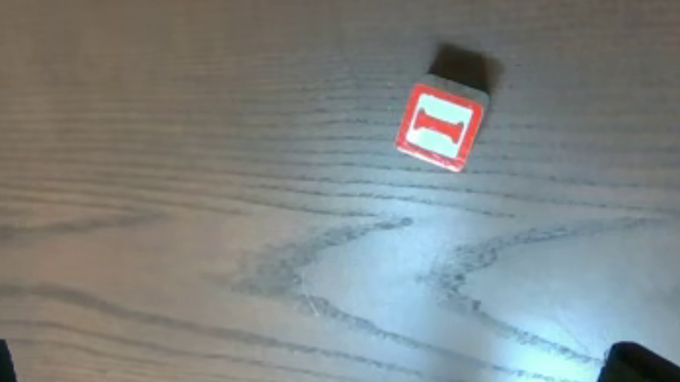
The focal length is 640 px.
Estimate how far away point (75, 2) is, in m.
0.343
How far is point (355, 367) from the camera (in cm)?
33.6
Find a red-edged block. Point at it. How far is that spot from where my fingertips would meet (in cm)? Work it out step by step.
Where the fingertips would meet: pixel (292, 374), depth ≈ 9.5 cm
Red-edged block: pixel (443, 117), depth ≈ 25.6 cm
Ahead = object depth - fingertip depth = 25.6 - 9.5 = 16.1 cm
Right of the fingertips ≈ 5.9 cm
Down from the fingertips ≈ -4.7 cm
Straight-line distance = sqrt(ahead^2 + right^2 + down^2) = sqrt(16.1^2 + 5.9^2 + (-4.7)^2) = 17.8 cm
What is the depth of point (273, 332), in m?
0.349
